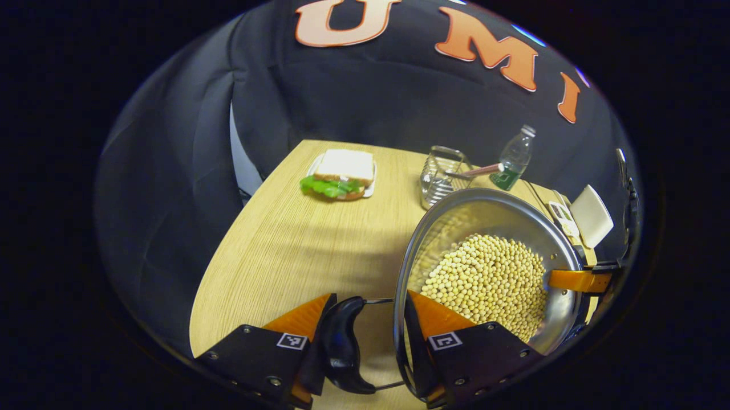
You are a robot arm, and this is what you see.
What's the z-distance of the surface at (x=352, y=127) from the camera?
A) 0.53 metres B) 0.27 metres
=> A)
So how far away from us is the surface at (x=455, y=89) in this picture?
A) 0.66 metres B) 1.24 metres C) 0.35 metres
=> C)
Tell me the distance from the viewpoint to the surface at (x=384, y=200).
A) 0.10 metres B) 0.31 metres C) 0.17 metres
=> B)
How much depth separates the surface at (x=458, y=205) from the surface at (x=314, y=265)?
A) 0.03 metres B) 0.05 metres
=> B)
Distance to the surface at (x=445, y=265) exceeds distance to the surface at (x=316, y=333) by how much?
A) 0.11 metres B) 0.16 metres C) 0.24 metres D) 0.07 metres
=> A)
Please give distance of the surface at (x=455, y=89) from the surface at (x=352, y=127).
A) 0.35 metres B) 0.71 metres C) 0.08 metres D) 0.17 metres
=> A)
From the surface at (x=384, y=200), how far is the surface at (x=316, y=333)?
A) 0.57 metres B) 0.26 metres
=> B)
